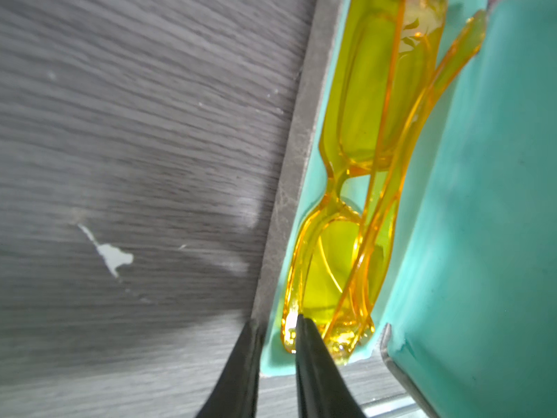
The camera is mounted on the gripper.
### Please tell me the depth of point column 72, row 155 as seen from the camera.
About 6.4 centimeters

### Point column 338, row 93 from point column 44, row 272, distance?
About 11.1 centimeters

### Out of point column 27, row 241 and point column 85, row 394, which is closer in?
Point column 27, row 241

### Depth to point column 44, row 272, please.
About 7.0 centimeters

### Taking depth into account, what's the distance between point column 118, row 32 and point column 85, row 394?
About 11.6 centimeters

